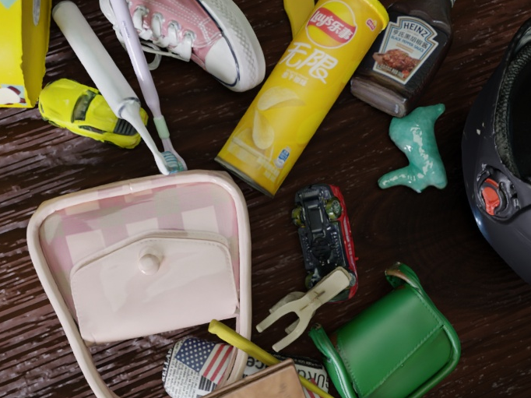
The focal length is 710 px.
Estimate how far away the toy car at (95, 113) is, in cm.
69.6
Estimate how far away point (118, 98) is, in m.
0.650
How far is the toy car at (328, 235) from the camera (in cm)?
71.7
